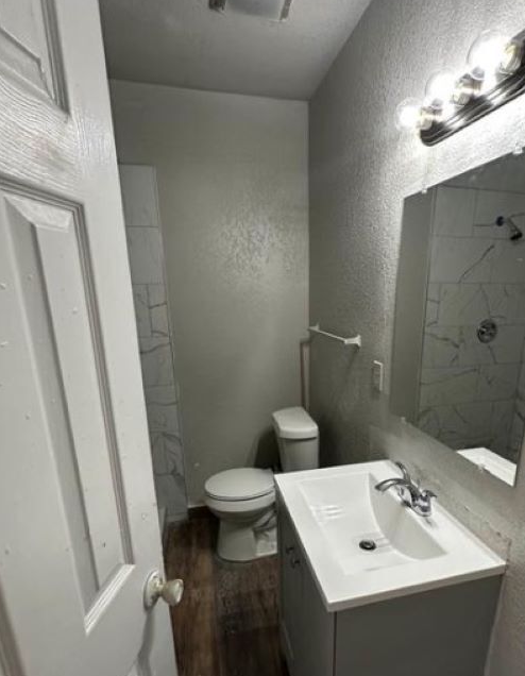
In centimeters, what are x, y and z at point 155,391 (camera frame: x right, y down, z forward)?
(-67, 36, 224)

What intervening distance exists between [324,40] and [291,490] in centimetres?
194

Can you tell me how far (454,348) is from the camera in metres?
1.07

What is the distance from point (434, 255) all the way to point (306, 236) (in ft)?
4.28

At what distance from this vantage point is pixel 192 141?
2.19m

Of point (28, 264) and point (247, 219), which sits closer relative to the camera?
point (28, 264)

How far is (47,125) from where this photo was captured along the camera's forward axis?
49 centimetres

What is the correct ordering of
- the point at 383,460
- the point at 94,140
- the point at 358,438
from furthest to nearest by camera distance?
the point at 358,438 > the point at 383,460 > the point at 94,140

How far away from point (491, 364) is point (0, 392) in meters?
1.07

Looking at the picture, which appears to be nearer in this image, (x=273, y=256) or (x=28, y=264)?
(x=28, y=264)

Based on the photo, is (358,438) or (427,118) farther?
(358,438)

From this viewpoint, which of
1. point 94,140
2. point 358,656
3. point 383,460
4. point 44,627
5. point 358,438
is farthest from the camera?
point 358,438

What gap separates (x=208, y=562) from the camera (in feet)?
6.45

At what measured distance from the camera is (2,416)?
0.39m

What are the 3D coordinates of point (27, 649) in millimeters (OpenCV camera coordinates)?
(-267, 358, 382)

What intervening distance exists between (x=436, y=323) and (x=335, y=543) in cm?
81

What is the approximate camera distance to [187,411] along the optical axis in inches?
93.5

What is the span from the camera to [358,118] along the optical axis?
1597mm

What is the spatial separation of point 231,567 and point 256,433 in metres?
0.85

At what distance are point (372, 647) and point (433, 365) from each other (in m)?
0.83

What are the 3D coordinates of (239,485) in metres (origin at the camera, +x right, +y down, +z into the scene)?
(-0.12, 0.86, 1.94)

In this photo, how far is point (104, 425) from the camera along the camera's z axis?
1.93 ft

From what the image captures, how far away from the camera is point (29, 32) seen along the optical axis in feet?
1.60
